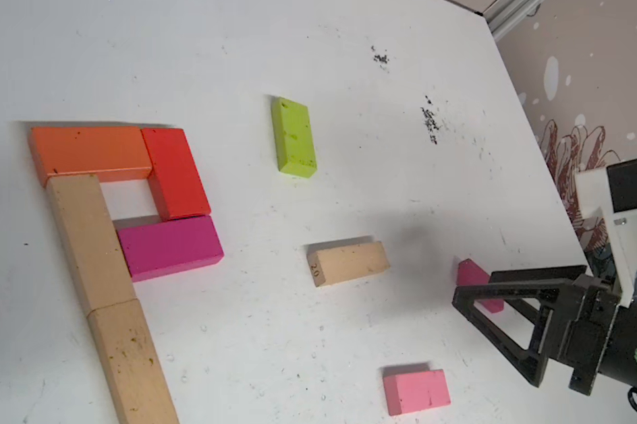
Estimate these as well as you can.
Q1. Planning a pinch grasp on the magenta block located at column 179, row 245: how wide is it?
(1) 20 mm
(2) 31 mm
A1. 2

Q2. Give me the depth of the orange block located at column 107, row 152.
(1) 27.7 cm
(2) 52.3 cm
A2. 1

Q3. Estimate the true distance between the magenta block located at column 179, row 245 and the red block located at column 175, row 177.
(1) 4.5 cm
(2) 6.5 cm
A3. 1

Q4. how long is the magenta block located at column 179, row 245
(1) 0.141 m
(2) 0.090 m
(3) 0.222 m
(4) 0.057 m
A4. 4

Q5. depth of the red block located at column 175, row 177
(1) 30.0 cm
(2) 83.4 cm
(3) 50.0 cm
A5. 1

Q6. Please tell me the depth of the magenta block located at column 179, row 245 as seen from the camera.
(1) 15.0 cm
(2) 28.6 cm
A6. 2

